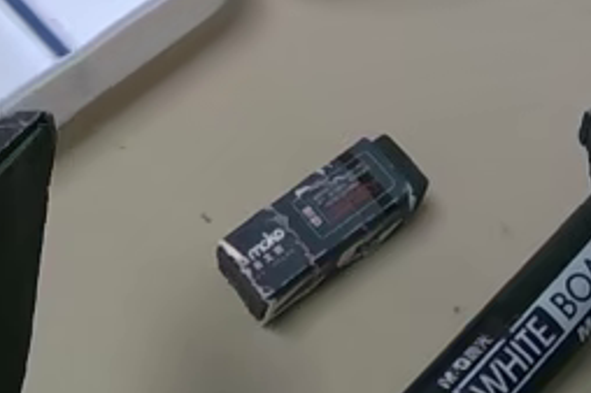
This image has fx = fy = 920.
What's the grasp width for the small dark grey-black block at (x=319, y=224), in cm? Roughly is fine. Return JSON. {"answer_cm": 2}
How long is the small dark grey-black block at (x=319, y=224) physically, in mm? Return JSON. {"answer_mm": 43}
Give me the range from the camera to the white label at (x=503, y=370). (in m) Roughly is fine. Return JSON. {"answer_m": 0.16}
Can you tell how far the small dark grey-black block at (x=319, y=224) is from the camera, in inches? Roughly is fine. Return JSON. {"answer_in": 7}
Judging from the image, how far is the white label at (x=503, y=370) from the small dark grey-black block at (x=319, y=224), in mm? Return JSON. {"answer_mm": 42}
